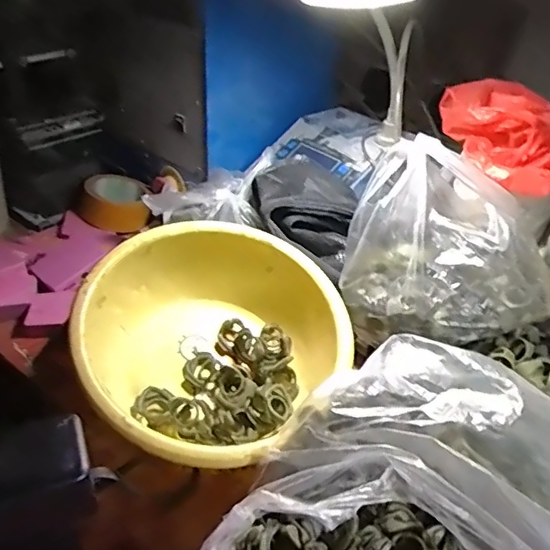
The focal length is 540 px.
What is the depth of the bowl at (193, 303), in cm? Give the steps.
Opposite edges: (69, 347), (354, 347)
Physical size ≈ 24.7 cm
Size in the image = 354 - 69 = 285 px
Distance from the camera = focal length × physical size / size in the image = 540 × 24.7 / 285 = 46.8 cm
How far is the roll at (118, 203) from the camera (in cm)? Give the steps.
Opposite edges: (76, 210), (150, 210)
Physical size ≈ 10.8 cm
Size in the image = 150 - 76 = 74 px
Distance from the camera = focal length × physical size / size in the image = 540 × 10.8 / 74 = 78.8 cm
